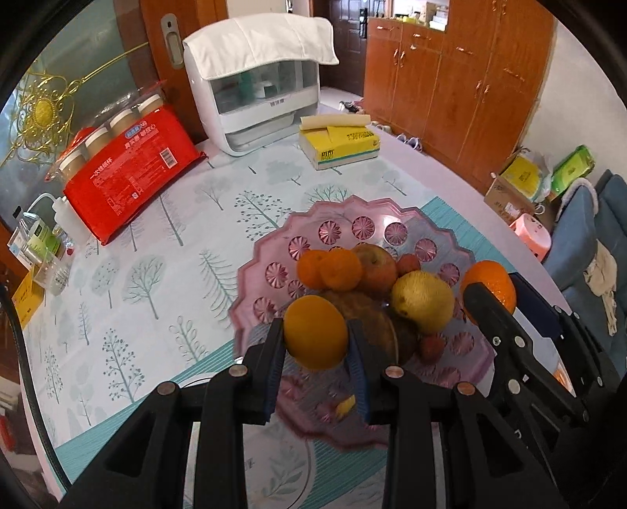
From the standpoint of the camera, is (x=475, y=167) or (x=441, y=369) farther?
(x=475, y=167)

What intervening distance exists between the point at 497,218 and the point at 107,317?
727 millimetres

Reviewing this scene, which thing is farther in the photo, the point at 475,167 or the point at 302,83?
the point at 475,167

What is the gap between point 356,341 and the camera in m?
0.10

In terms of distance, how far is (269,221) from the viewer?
36.7 centimetres

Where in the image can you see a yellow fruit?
(423, 302)

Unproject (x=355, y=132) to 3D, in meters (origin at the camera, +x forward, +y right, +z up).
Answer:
(0.406, 0.084, 0.255)

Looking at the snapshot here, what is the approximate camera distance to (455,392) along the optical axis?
0.200ft

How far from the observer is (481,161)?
128.5 cm

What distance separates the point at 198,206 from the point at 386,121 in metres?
2.04

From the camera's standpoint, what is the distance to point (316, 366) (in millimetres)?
102

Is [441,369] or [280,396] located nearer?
[280,396]

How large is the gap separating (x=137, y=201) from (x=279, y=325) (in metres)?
0.45

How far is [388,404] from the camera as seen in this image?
65 mm

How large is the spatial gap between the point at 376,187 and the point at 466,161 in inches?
61.67

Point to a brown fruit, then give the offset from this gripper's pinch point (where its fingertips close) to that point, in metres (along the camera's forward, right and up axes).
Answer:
(372, 317), offset (0.067, 0.052, -0.010)

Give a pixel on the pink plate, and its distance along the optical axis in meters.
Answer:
[364,227], 0.298 meters

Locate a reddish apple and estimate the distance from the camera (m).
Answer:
(378, 266), 0.248 m

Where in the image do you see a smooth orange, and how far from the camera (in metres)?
(316, 333), 0.099 metres

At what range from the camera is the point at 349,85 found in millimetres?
2344

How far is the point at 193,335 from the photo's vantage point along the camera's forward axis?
27.6 cm

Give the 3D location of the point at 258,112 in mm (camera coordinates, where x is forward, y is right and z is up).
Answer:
(387, -102, 294)
